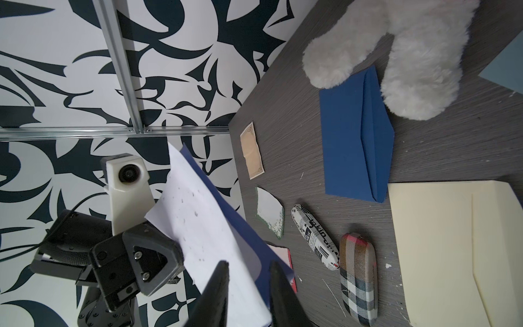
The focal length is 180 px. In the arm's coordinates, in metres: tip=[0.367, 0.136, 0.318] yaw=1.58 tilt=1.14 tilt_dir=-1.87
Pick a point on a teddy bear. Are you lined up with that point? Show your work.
Teddy bear: pixel (427, 25)
Spot straight below the gripper: (475, 190)
Offset right in the image ~ -0.040 m
Offset up in the image ~ 0.169 m
Image right, in the arm's axes = (cos(yaw), sin(yaw)) = (cos(1.58), sin(1.58)) = (-0.009, 1.000)
Image up, in the arm's axes = (-sin(yaw), cos(yaw)) = (-1.000, -0.009)
Move = offset right * image right + offset up * image up = -0.040 * (-0.009, 1.000) + 0.169 * (-1.000, -0.009) = (-0.169, -0.042) m
New position = tip + move = (0.367, 0.136) + (-0.169, -0.042) = (0.198, 0.094) m
Length of the move = sqrt((-0.169)**2 + (-0.042)**2) = 0.174 m
Lined up (within 0.02 m)? 0.174 >= 0.02, so no
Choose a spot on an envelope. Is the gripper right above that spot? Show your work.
Envelope: pixel (356, 127)
Spot straight below the gripper: (475, 190)
Offset right in the image ~ -0.155 m
Offset up in the image ~ 0.069 m
Image right, in the arm's axes = (cos(yaw), sin(yaw)) = (cos(1.58), sin(1.58)) = (-0.009, 1.000)
Image up, in the arm's axes = (-sin(yaw), cos(yaw)) = (-1.000, -0.009)
Move = offset right * image right + offset up * image up = -0.155 * (-0.009, 1.000) + 0.069 * (-1.000, -0.009) = (-0.068, -0.156) m
New position = tip + move = (0.367, 0.136) + (-0.068, -0.156) = (0.299, -0.020) m
Length of the move = sqrt((-0.068)**2 + (-0.156)**2) = 0.170 m
Lined up (within 0.02 m)? 0.170 >= 0.02, so no
